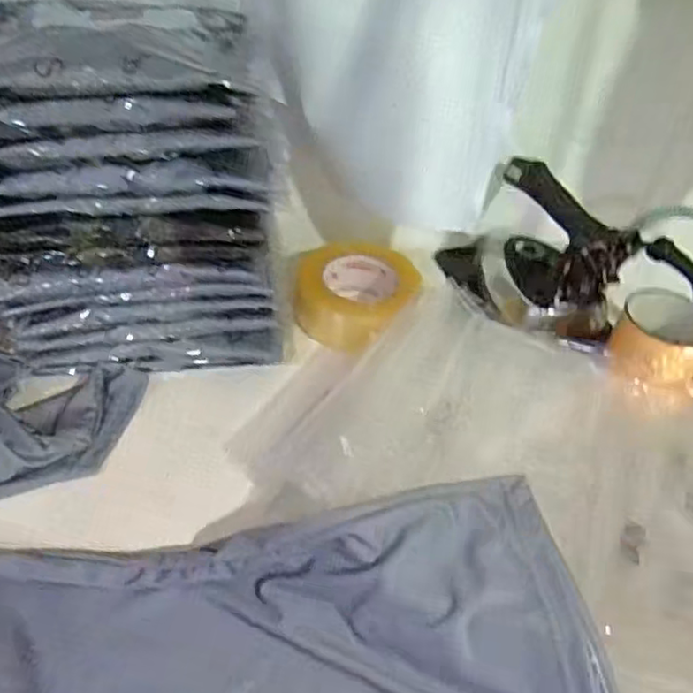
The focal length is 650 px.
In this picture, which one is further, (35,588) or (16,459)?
(16,459)

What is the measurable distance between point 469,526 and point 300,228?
1.277 feet

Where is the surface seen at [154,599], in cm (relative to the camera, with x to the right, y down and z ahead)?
(-13.3, 17.6, 45.3)

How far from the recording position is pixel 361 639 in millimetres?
434

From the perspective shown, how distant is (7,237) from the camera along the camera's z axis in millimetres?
498

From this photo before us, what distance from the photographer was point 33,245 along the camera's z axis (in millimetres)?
504

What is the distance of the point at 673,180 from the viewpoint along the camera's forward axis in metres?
0.808

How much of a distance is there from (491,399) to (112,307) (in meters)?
0.332

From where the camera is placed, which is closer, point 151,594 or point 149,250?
point 151,594

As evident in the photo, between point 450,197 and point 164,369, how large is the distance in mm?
319

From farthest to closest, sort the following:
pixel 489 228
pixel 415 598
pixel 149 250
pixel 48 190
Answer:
pixel 489 228
pixel 149 250
pixel 48 190
pixel 415 598

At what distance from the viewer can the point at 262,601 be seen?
0.451 m

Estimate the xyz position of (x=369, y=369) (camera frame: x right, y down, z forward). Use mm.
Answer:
(19, 19, 538)

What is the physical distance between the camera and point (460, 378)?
561 millimetres

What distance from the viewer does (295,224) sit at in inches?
27.95

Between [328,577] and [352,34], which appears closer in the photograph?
[328,577]

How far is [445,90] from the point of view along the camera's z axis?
0.565 metres

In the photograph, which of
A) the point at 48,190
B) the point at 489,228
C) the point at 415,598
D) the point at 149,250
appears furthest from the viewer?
the point at 489,228

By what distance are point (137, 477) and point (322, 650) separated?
207 mm

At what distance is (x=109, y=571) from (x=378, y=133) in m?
0.427

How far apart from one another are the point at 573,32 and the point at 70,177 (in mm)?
498

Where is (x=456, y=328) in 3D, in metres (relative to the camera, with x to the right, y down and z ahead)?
(0.101, -0.017, 0.598)

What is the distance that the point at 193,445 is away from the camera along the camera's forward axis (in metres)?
0.563
